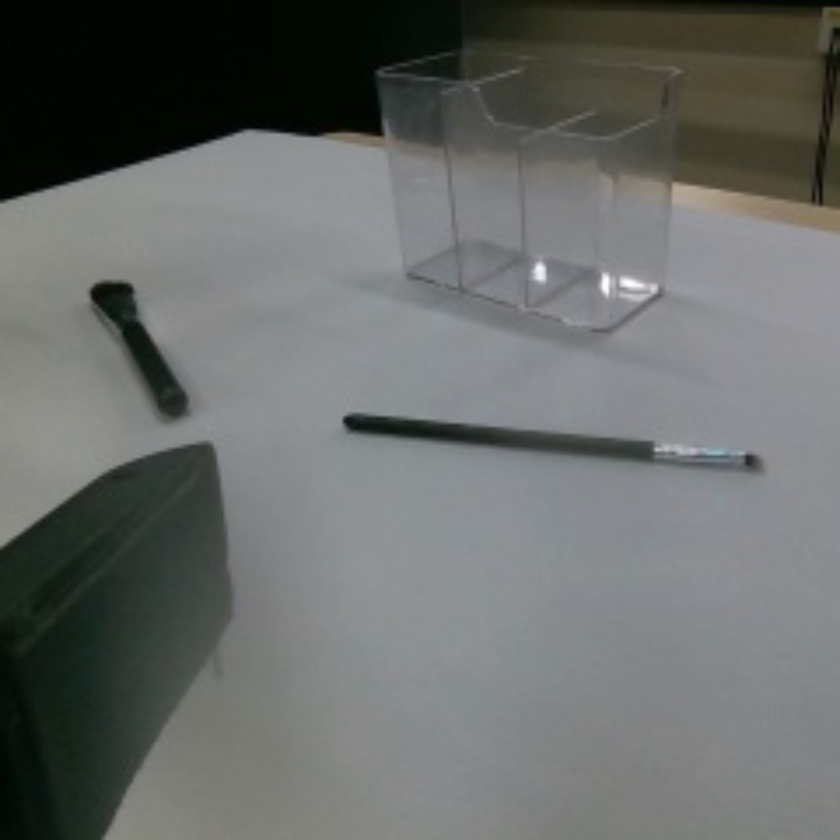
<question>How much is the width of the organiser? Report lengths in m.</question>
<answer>The organiser is roughly 0.136 m across.</answer>
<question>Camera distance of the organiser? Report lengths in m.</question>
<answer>The camera is separated from the organiser by 0.317 m.</answer>
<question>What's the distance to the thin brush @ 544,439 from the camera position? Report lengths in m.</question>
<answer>In camera coordinates, the thin brush @ 544,439 has a depth of 0.268 m.</answer>
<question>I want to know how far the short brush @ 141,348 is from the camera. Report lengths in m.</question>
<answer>Judging by eye, the short brush @ 141,348 is 0.328 m from the camera.</answer>
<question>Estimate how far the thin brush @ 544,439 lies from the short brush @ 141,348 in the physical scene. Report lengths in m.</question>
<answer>Straight-line distance, the short brush @ 141,348 to the thin brush @ 544,439: 0.186 m.</answer>
